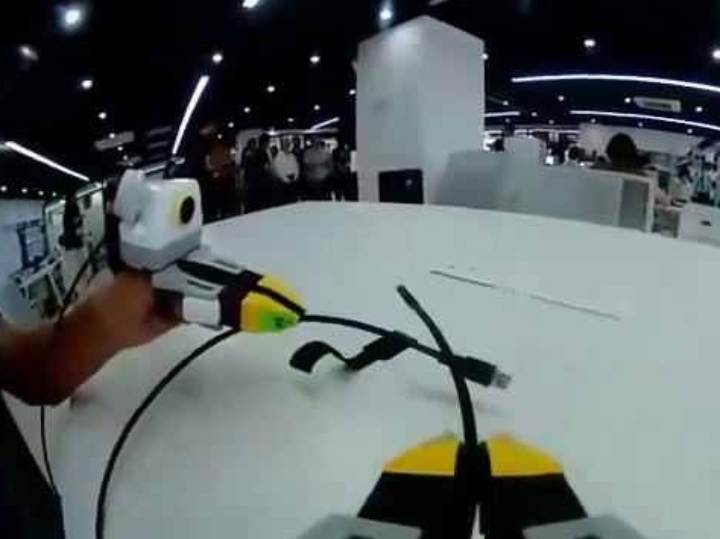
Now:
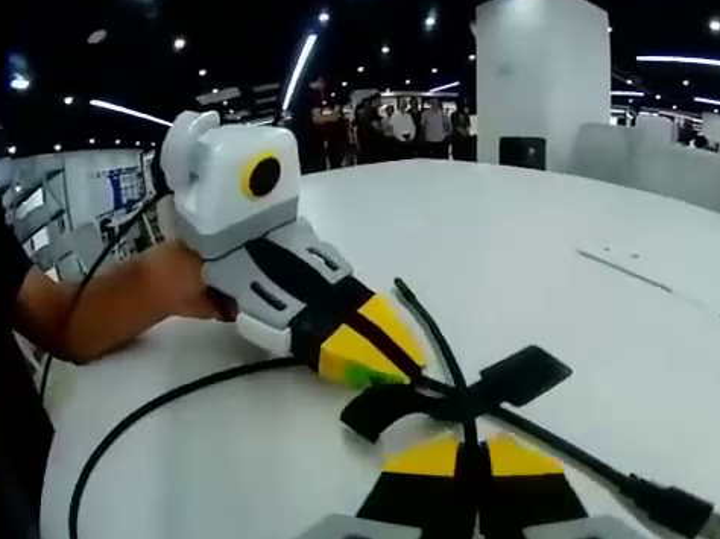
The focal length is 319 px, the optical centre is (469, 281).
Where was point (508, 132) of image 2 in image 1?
[386, 166]
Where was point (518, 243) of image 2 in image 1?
[387, 271]
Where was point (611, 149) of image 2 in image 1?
[480, 174]
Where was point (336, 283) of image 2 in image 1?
moved
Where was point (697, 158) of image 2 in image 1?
[558, 175]
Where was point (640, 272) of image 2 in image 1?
[475, 278]
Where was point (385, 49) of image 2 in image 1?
[270, 88]
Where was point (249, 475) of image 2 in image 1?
[243, 420]
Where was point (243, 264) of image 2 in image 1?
moved
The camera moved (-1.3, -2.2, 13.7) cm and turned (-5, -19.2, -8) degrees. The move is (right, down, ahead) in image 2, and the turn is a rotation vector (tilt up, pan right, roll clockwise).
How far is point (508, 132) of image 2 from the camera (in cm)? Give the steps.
In image 1: (386, 166)
Lens distortion: too large to triangulate
Depth by eye ≈ 286.0 cm
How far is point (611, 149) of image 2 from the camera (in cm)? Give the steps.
In image 1: (480, 174)
Lens distortion: too large to triangulate
Depth by eye ≈ 142.0 cm
